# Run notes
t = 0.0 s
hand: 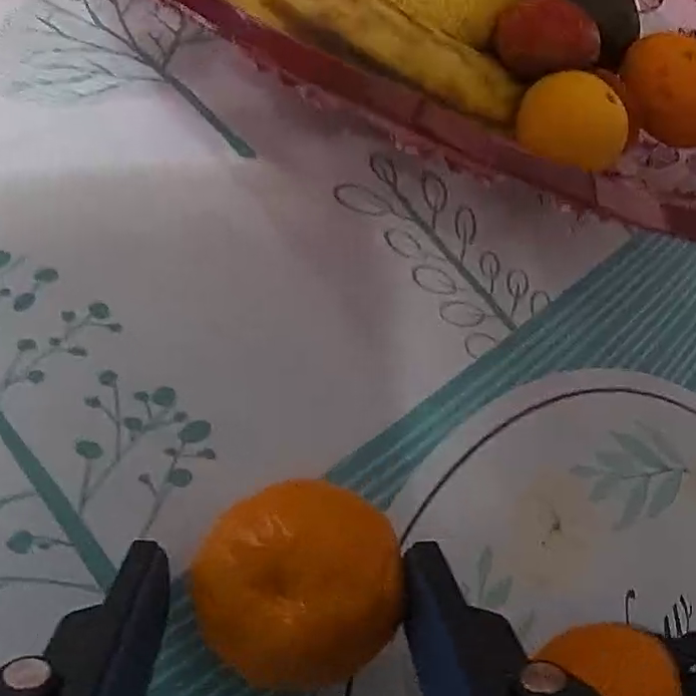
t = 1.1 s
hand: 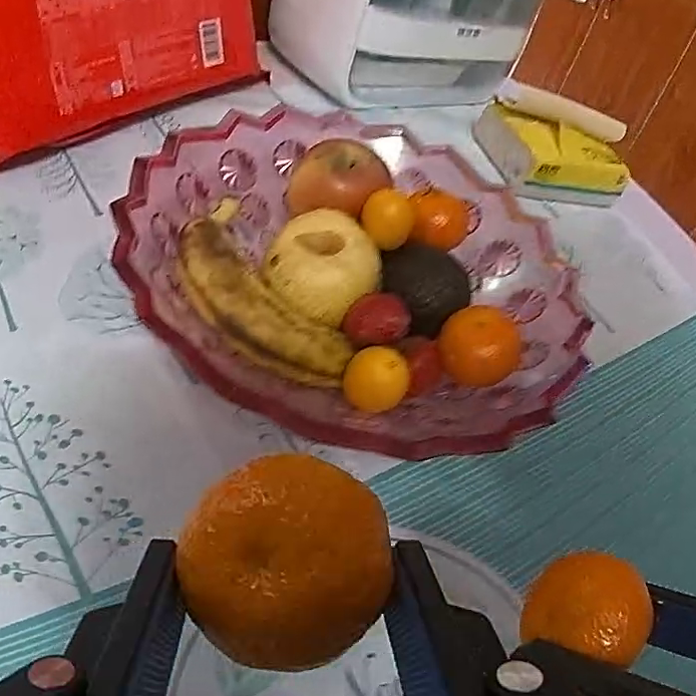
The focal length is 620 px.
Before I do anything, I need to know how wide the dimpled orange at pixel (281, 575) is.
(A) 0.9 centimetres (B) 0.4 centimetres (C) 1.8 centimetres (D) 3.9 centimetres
(D)
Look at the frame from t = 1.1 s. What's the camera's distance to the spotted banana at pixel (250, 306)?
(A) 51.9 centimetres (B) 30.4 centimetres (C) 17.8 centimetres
(B)
